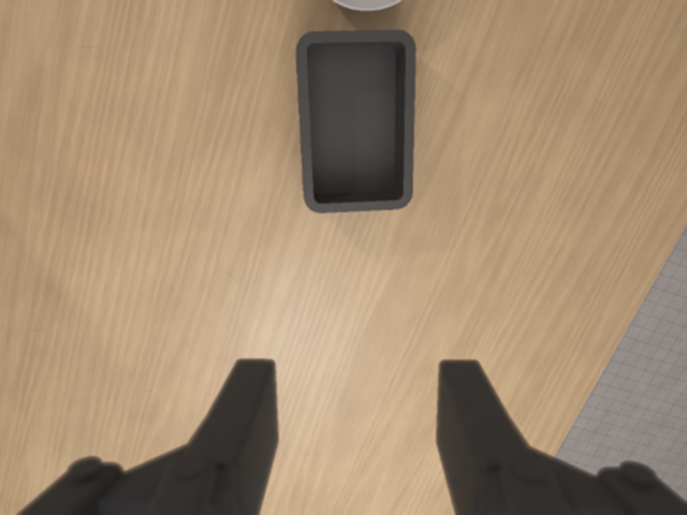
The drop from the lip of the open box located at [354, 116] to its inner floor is 0.039 m.
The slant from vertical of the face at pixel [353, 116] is 90°.
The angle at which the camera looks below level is 70°.
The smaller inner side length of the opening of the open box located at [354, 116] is 0.075 m.
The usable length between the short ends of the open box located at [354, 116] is 0.122 m.
